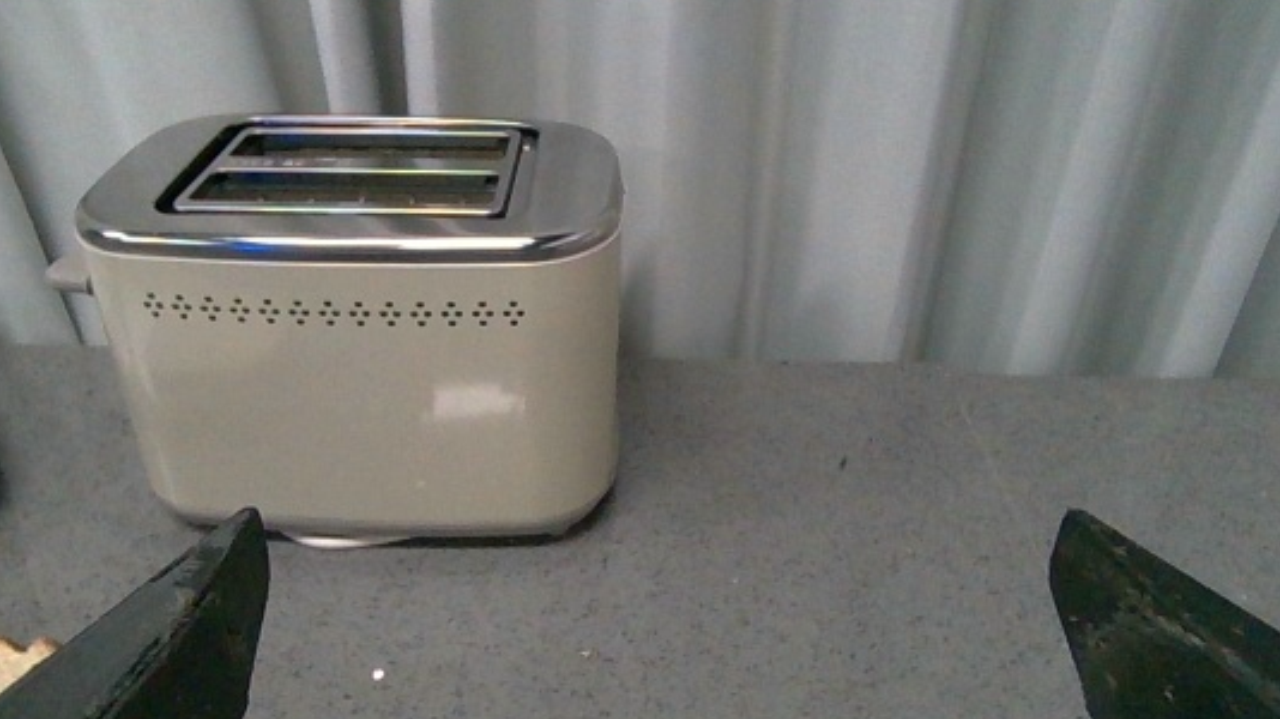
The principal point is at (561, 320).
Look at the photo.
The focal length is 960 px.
Taking the camera as the origin, where is the toaster? Express it as x, y, z in centimetres along x forward, y left, z up.
(41.7, 8.8, 0.5)

